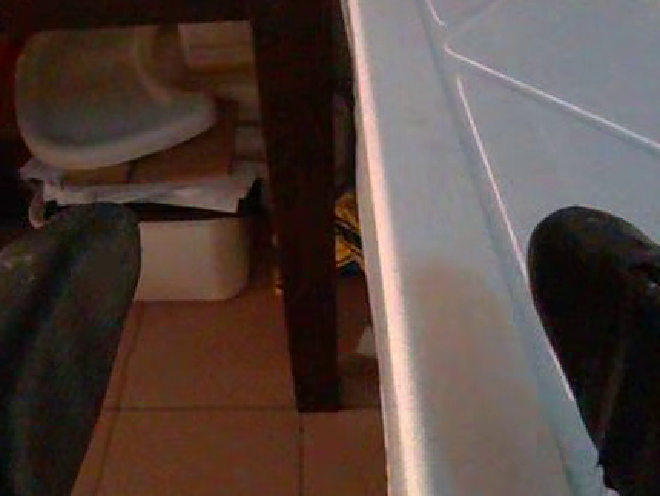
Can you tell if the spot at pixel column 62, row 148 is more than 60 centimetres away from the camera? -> Yes.
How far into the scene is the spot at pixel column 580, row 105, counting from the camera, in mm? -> Looks like 188 millimetres.
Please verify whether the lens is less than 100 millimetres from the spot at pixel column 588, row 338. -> Yes.
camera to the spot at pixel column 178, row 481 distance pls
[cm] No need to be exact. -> 79 centimetres or so.
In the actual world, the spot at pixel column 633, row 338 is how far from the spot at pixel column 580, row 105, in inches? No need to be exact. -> Around 5 inches.
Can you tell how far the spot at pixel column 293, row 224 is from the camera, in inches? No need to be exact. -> The depth is 25 inches.
